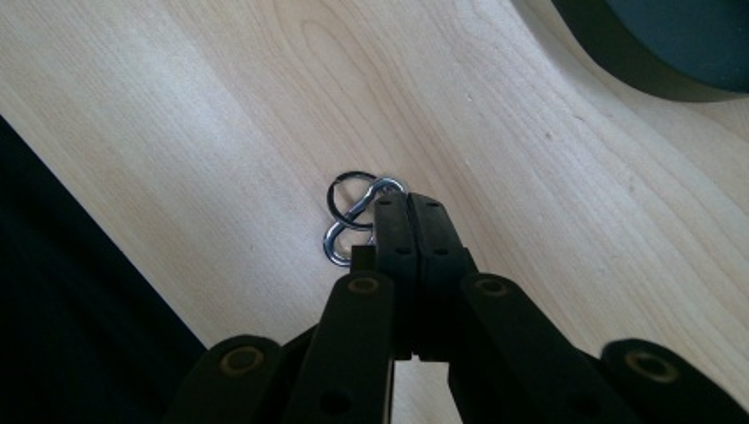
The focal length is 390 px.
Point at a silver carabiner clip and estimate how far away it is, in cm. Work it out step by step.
Location: (384, 184)
Opposite edges: (327, 254), (374, 177)
Size in the image = sqrt((374 - 327)**2 + (254 - 177)**2) = 90 px
Physical size ~ 4.3 cm
Distance from the camera = focal length * physical size / size in the image = 390 * 4.3 / 90 = 18.6 cm
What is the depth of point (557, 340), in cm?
5.9
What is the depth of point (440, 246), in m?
0.084
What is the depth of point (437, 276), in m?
0.080
